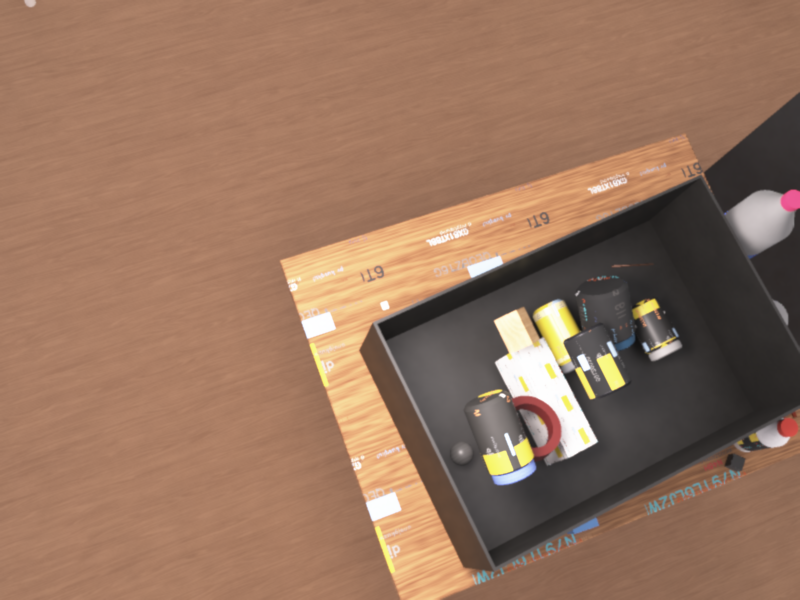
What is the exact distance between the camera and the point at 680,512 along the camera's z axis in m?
2.603

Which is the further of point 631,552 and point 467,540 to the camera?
point 631,552

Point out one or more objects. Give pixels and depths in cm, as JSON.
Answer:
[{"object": "jar", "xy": [654, 329], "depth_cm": 164.3}, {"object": "can", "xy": [597, 362], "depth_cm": 152.1}]

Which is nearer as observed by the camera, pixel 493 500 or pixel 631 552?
pixel 493 500

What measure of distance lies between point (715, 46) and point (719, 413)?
5.534 feet

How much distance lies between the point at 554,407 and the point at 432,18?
166.5cm

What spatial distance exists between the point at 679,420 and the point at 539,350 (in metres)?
0.298

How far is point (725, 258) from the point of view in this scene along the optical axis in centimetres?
158.1

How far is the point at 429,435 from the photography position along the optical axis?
138.8 cm

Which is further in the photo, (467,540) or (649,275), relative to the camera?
(649,275)

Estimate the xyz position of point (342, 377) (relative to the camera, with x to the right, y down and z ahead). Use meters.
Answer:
(-0.098, 0.132, 1.614)

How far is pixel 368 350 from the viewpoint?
154.5 centimetres

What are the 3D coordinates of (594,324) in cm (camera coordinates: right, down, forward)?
(32.5, 4.1, 158.7)

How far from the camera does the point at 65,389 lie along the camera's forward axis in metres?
2.461

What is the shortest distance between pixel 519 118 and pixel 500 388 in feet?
4.539

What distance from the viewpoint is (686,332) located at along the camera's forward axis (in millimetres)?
1716

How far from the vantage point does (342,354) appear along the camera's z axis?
1624 millimetres

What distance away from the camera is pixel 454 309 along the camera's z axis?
5.466ft
